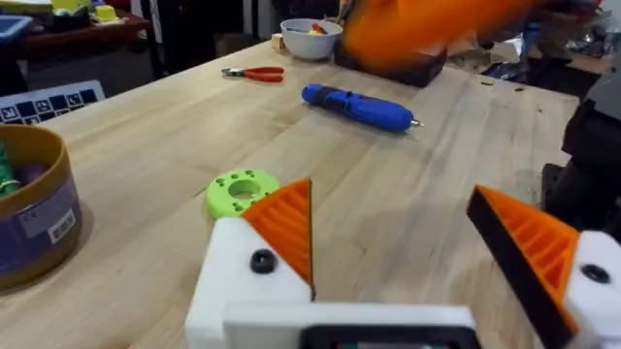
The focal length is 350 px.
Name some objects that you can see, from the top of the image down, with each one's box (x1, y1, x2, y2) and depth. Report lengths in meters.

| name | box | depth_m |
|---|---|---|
| white bowl | [280, 18, 343, 60] | 0.830 |
| black box | [334, 41, 447, 87] | 0.755 |
| red-handled pliers | [222, 67, 284, 82] | 0.765 |
| checkered calibration board | [0, 80, 105, 125] | 1.320 |
| blue electric screwdriver | [302, 84, 423, 132] | 0.584 |
| brown cylindrical container | [0, 125, 82, 289] | 0.296 |
| green plastic ring | [206, 170, 279, 219] | 0.428 |

